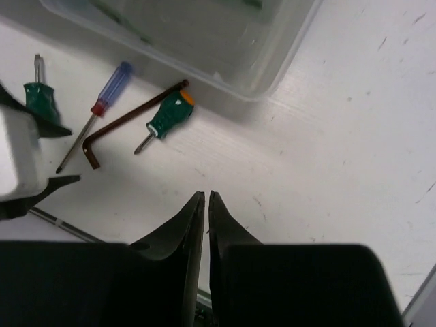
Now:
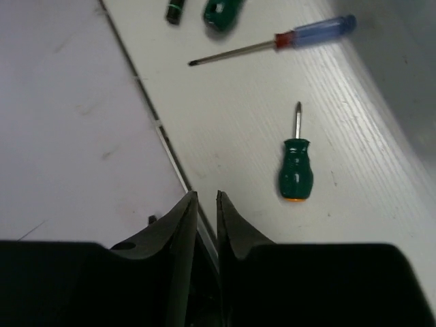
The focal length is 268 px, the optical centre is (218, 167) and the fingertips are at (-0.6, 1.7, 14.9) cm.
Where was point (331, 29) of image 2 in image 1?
[120, 79]
